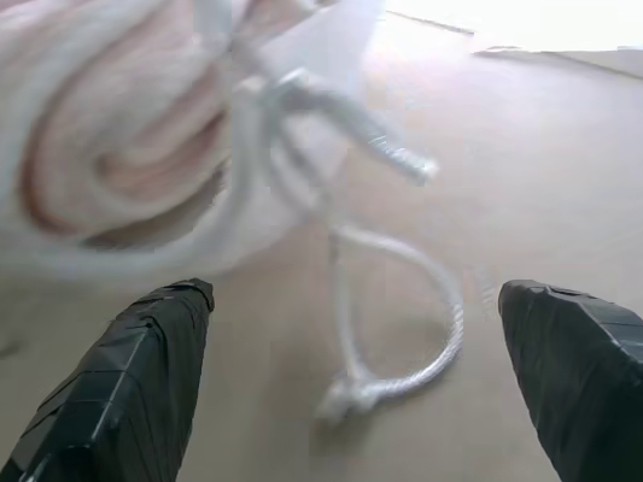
From the camera's viewpoint, is the spot at x=468, y=33 closer in than the spot at x=335, y=378?
No.

camera to the spot at x=155, y=423 distance pls
Answer in a sentence.
The camera's distance to the spot at x=155, y=423 comes out to 0.066 m.

Give the depth of the spot at x=132, y=422 relative to the camera. Answer in a sentence.
The image puts the spot at x=132, y=422 at a depth of 0.060 m.

distance camera the spot at x=135, y=374
Answer in a sentence.
Relative to the camera, the spot at x=135, y=374 sits at a depth of 0.064 m.

For the spot at x=452, y=327 and the spot at x=596, y=52, whose distance to the camera is larger? Answer in a sentence.
Depth comparison of the spot at x=452, y=327 and the spot at x=596, y=52: the farther is the spot at x=596, y=52.

how far is the spot at x=596, y=52 from the spot at x=452, y=327 in real life
Answer in a sentence.
The real-world distance between the spot at x=452, y=327 and the spot at x=596, y=52 is approximately 0.160 m.

How far is the spot at x=468, y=33 away from the spot at x=132, y=422? Answer in a sentence.
The Euclidean distance from the spot at x=468, y=33 to the spot at x=132, y=422 measures 0.232 m.

In three-dimensional space, how far apart are the spot at x=335, y=378 and the spot at x=155, y=423? Answer in a sentence.
The spot at x=335, y=378 and the spot at x=155, y=423 sit about 0.067 m from each other.

